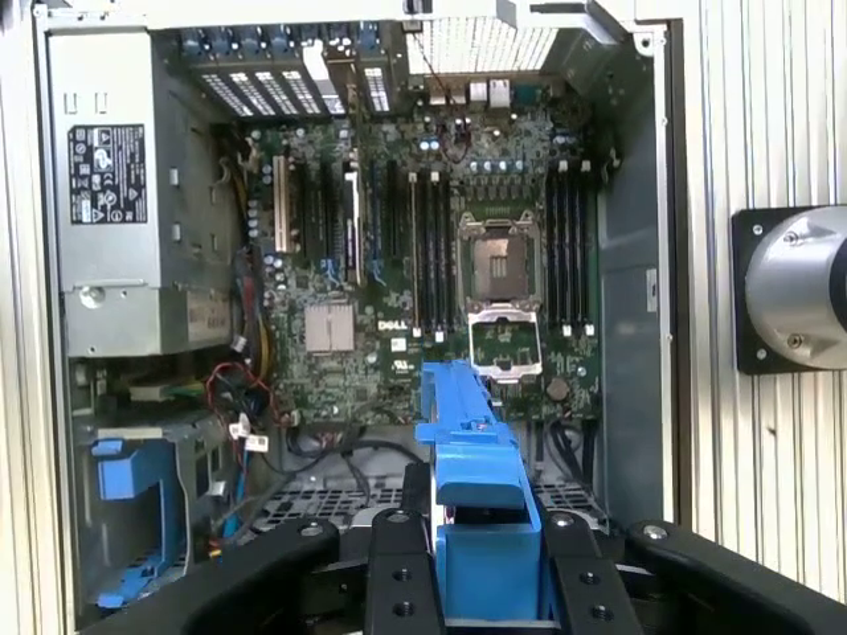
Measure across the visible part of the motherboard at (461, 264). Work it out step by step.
Real size: about 31.4 cm
Edge pixels: (263, 270), (595, 261)
Size in pixels = sqrt((595 - 263)^2 + (270 - 261)^2) = 332 px
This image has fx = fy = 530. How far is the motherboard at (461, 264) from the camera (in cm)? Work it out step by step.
Depth = focal length * real size / size in pixels = 530 * 31.4 / 332 = 50.1 cm
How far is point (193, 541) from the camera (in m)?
0.381
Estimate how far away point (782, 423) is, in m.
0.536
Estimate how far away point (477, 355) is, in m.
0.499
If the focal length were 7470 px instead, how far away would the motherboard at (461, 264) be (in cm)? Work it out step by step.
Depth = focal length * real size / size in pixels = 7470 * 31.4 / 332 = 706.5 cm
